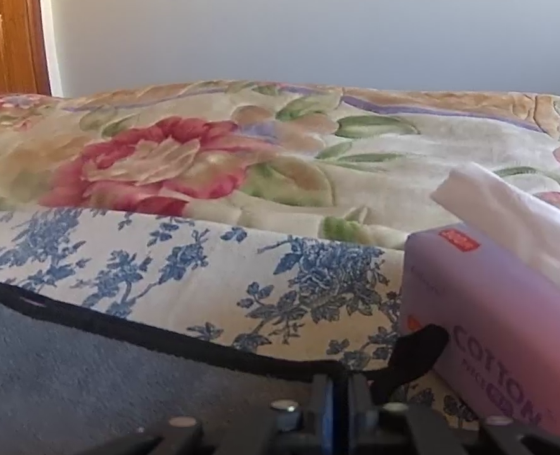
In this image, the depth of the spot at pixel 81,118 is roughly 71.6 centimetres.
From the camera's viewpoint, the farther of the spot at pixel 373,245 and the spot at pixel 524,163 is the spot at pixel 524,163.
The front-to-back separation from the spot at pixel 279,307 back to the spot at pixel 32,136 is 42.5 centimetres.
